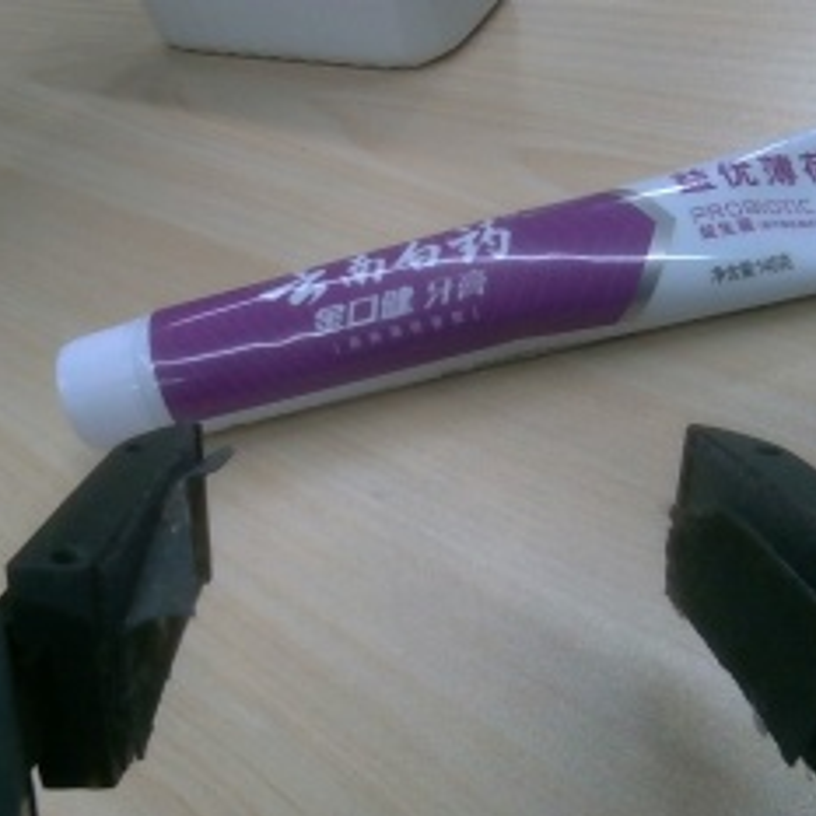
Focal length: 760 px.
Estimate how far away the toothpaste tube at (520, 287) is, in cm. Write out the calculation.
Real span ≈ 2.9 cm
Edge pixels: (503, 217), (536, 350)
Span in pixels = √((536 - 503)² + (350 - 217)²) = 137 px
Depth = focal length × real span / span in pixels = 760 × 2.9 / 137 = 16.1 cm
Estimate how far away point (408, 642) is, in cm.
14.4
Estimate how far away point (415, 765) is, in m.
0.13
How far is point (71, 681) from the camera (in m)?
0.07
